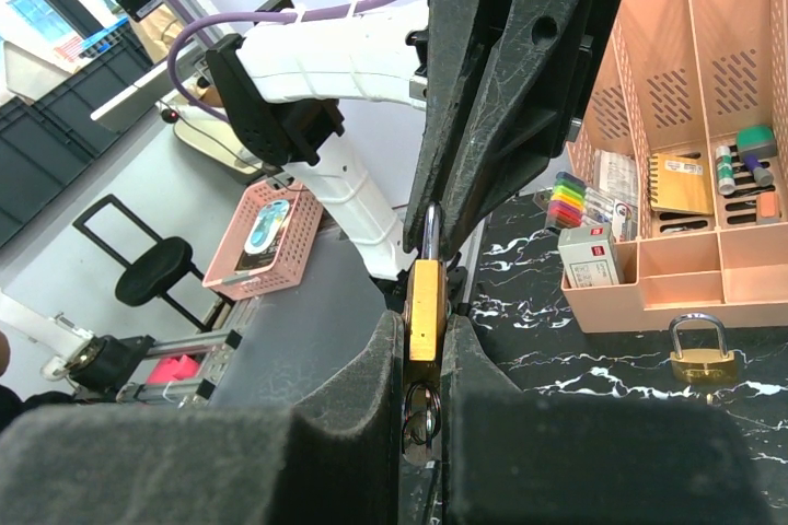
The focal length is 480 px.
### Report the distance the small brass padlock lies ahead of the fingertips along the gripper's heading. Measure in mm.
137 mm

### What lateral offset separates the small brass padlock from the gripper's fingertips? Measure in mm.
253 mm to the right

